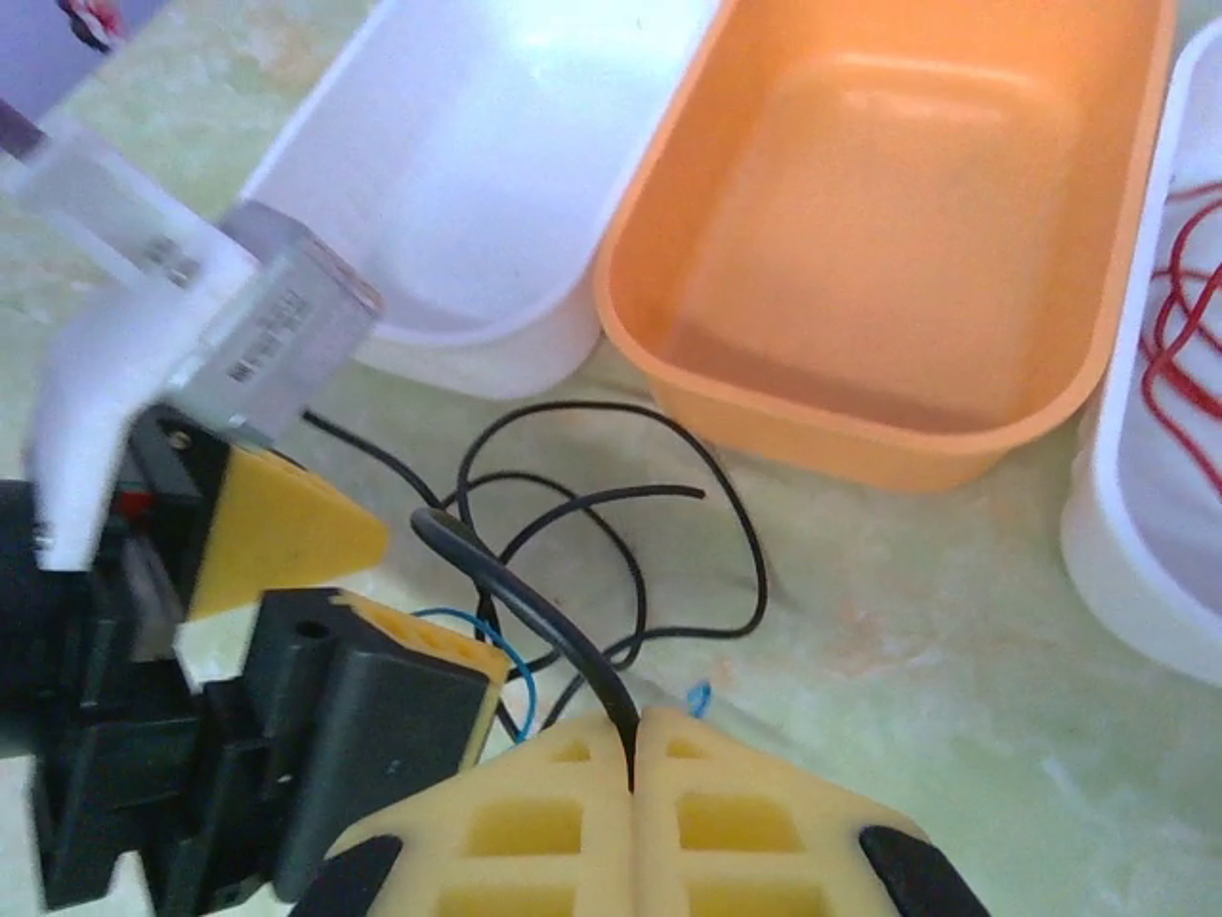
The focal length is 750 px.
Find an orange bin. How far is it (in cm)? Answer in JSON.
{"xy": [863, 262], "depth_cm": 31.5}
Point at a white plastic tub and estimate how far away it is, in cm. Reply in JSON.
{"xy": [464, 151], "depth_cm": 38.9}
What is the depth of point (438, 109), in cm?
39.3
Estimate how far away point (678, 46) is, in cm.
37.8
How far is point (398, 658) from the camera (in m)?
0.141
